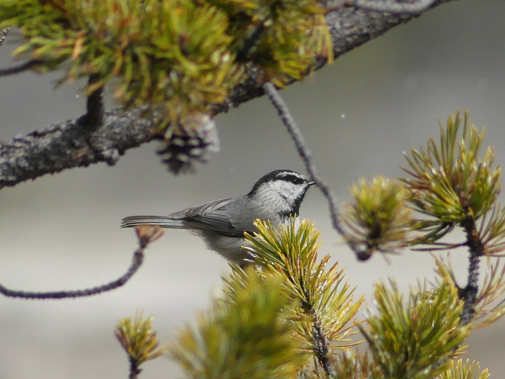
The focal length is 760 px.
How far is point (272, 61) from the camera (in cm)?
41.0
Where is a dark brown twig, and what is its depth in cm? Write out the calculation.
Pixel: (310, 162)
Edge pixels: (267, 82), (360, 260)
Span in the image = √((360 - 267)² + (260 - 82)²) = 201 px
Actual span ≈ 11.9 cm
Depth = focal length × actual span / span in the image = 760 × 11.9 / 201 = 45.0 cm
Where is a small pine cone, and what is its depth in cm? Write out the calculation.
Pixel: (190, 144)
Edge pixels: (166, 166), (214, 121)
Span in the image = √((214 - 166)² + (166 - 121)²) = 66 px
Actual span ≈ 4.7 cm
Depth = focal length × actual span / span in the image = 760 × 4.7 / 66 = 54.1 cm
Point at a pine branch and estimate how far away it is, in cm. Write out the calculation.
Pixel: (472, 271)
Edge pixels: (468, 323), (474, 220)
Span in the image = √((474 - 468)² + (323 - 220)²) = 103 px
Actual span ≈ 6.3 cm
Depth = focal length × actual span / span in the image = 760 × 6.3 / 103 = 46.5 cm
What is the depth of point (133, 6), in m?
0.37
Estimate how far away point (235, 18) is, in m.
0.40
